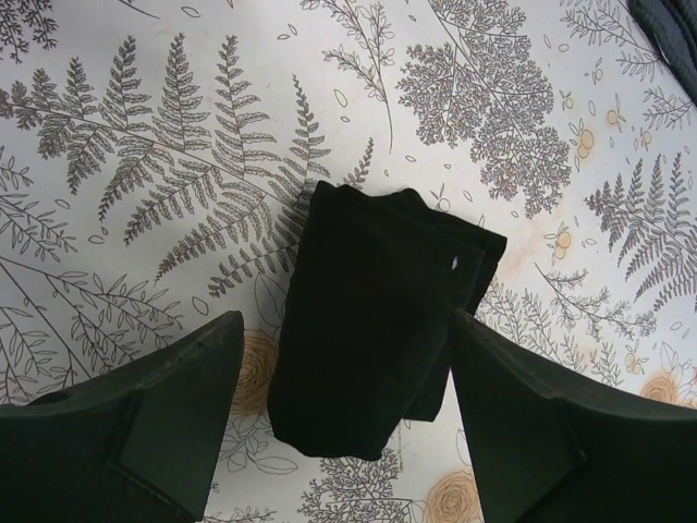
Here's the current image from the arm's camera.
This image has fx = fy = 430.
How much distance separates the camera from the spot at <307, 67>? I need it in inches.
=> Close to 7.2 in.
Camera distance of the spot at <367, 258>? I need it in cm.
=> 16.6 cm, roughly.
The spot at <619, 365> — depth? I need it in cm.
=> Estimated at 28.0 cm.
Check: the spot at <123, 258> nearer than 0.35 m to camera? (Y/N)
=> Y
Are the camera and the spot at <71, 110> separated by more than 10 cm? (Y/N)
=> Y
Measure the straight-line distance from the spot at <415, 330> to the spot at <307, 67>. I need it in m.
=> About 0.121 m, straight-line.
